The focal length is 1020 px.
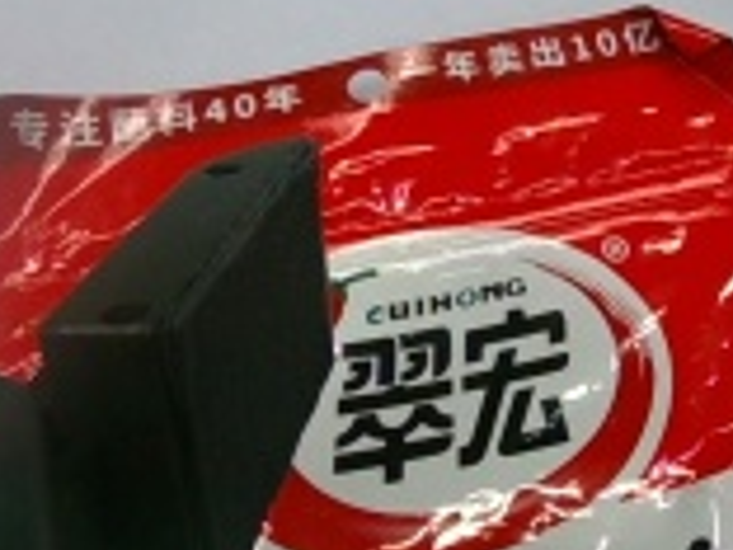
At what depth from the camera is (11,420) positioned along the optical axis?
8.0 centimetres

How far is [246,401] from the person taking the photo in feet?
0.296

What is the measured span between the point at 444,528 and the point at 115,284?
0.103m

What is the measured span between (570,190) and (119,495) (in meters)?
0.136

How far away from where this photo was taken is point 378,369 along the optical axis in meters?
0.189

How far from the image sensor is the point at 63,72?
0.243 metres

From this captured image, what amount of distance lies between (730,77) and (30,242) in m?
0.140

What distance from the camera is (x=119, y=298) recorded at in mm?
82

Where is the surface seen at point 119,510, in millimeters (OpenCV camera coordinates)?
(-18, 18, 82)

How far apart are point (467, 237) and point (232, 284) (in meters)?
0.115

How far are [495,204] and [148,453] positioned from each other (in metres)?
0.130

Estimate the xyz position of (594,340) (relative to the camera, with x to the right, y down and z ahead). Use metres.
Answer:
(0.043, 0.012, 0.186)

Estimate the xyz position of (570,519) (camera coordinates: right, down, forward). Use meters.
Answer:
(0.035, 0.041, 0.170)

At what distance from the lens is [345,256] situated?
0.199 metres

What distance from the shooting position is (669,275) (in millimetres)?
190

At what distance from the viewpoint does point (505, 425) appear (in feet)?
0.594

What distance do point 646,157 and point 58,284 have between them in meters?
0.114

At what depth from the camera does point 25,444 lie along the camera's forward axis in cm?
7.7
